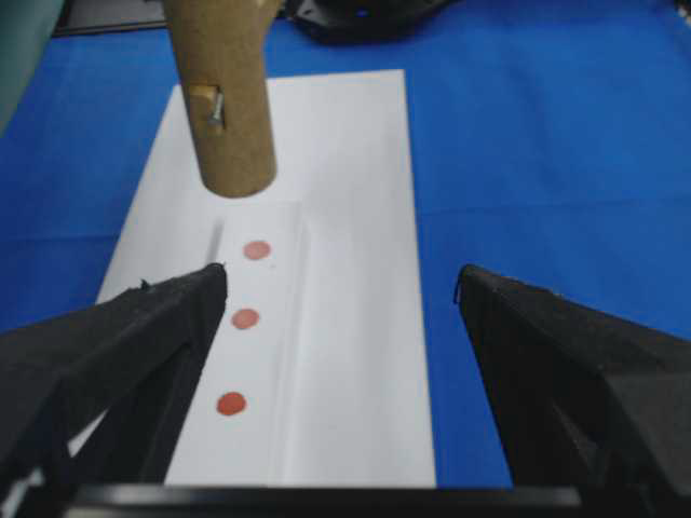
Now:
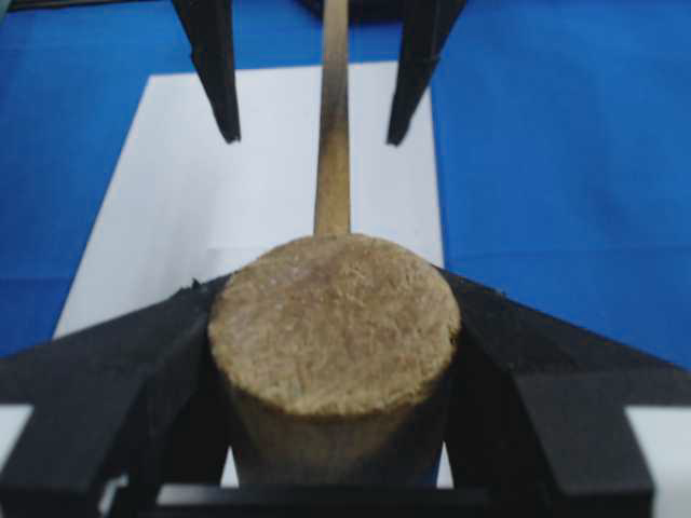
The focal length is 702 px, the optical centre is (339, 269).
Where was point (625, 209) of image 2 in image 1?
[574, 167]
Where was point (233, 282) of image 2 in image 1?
moved
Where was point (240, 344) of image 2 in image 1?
moved
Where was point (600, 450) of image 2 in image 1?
on the gripper
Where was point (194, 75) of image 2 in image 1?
hidden
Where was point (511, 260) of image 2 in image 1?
[478, 207]
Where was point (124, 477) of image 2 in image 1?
on the gripper
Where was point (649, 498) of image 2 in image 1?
on the gripper
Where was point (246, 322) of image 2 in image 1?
moved
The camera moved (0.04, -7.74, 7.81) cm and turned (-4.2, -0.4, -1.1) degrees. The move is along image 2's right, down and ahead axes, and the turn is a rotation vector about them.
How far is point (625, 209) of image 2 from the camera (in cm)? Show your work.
Match in image 1: (574, 167)
Lens distortion: small
With the camera's turn undone = (574, 167) rotated by (4.2, 0.4, 1.1) degrees = (585, 118)
Parallax in y = 118 − 209 = -91 px
Pixels from centre = 118 − 269 = -151 px
Depth = (focal length × move down − pixels from centre × move ahead) ÷ parallax = (702 × (-7.74) − (-151) × 7.81) ÷ (-91) = (-5433.48 − (-1179.31)) ÷ (-91) = -4254.17 ÷ (-91) = 46.7 cm
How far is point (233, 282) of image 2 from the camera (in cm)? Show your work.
Match in image 1: it moved, so can't triangulate
Depth by eye ≈ 13.1 cm
